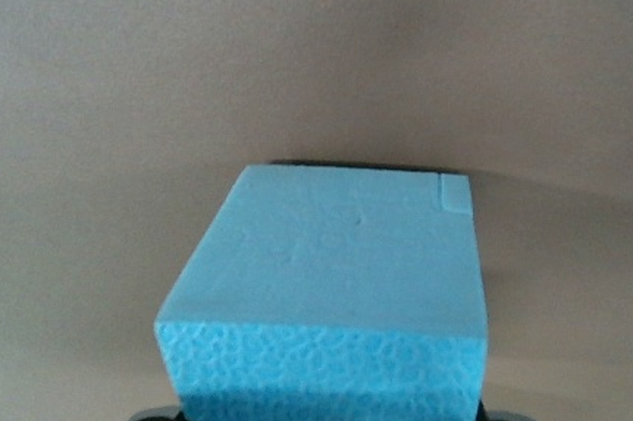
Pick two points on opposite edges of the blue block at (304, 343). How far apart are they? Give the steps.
True size ≈ 5.8 cm
Edges: (157, 335), (485, 354)
Size in the image = √((485 − 157)² + (354 − 335)²) = 329 px
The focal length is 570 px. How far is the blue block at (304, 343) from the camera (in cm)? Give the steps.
Distance from the camera = focal length × true size ÷ size in the image = 570 × 5.8 ÷ 329 = 10.0 cm
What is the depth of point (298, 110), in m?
0.15
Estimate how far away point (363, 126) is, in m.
0.15
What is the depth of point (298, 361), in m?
0.10
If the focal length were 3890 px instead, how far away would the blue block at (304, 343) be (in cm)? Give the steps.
Distance from the camera = focal length × true size ÷ size in the image = 3890 × 5.8 ÷ 329 = 68.6 cm
